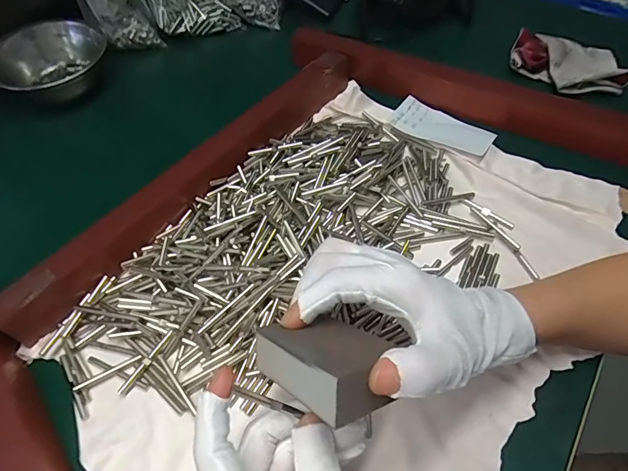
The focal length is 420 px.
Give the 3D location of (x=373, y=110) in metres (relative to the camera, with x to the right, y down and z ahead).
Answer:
(0.065, -0.138, 0.464)

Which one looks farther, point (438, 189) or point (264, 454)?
point (438, 189)

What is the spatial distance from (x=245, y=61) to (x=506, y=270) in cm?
44.7

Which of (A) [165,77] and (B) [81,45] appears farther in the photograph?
(A) [165,77]

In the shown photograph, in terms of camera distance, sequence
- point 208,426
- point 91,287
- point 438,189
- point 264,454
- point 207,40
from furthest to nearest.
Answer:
point 207,40
point 438,189
point 91,287
point 264,454
point 208,426

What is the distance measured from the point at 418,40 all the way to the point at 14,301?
53.2 centimetres

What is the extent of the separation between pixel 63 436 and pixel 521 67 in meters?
0.550

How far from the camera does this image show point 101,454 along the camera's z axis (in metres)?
0.281

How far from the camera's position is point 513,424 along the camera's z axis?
279mm

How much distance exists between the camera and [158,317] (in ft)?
1.068

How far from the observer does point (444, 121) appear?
1.454 ft

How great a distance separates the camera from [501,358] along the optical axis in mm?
246

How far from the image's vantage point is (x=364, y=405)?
19.2 centimetres

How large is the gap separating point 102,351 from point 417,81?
389 millimetres

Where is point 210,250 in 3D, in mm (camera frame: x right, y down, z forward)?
(-84, 12, 344)

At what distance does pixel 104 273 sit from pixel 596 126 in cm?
45.7

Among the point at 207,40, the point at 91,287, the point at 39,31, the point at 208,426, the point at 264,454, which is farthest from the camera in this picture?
the point at 207,40

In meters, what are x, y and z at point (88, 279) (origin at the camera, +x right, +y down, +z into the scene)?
(-0.179, 0.035, 0.338)

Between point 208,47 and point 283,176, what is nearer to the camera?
point 283,176

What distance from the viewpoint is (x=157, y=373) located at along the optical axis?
1.008ft

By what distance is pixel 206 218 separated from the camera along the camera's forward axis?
361mm

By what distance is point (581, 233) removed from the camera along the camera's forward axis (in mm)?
356

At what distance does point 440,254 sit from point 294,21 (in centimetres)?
38.6
